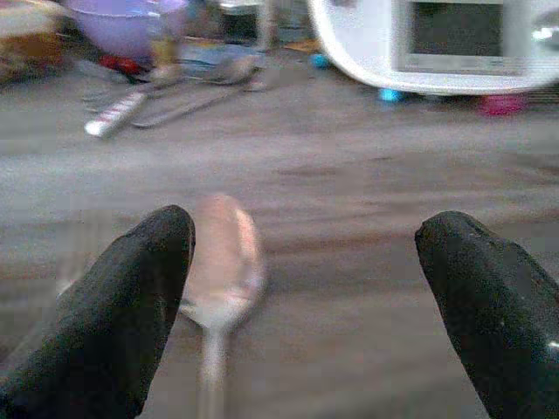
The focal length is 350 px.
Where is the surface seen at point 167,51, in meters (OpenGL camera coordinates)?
(-0.125, 0.174, -0.397)

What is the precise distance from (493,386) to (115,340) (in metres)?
0.071

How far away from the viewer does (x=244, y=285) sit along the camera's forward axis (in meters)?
0.160

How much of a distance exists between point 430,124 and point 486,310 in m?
0.274

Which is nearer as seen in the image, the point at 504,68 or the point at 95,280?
the point at 95,280

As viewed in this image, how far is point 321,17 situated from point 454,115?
0.157 meters

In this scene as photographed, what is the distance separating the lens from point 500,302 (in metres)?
0.065

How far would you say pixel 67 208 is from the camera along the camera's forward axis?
20.5cm

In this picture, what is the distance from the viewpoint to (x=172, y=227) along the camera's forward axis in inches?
3.46

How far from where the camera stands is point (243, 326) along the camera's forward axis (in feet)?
0.475

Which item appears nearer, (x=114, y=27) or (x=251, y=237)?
(x=251, y=237)

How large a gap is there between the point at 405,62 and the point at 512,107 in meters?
0.110

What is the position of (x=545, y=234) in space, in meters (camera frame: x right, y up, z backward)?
(0.149, -0.016, -0.194)

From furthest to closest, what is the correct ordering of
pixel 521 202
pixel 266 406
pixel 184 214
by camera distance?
pixel 521 202
pixel 266 406
pixel 184 214

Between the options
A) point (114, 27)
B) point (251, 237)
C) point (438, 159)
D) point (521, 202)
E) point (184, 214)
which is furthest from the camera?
point (114, 27)

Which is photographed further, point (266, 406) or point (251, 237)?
point (251, 237)

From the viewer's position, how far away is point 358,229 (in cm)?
19.5

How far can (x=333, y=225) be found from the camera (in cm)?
19.7

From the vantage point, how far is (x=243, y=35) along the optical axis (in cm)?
47.4

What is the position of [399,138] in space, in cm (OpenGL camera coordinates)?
(10.0, 5.5, -28.7)

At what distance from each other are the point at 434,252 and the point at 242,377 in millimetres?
82

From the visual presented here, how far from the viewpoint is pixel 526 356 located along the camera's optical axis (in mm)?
59

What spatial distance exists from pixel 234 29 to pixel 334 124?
0.838ft
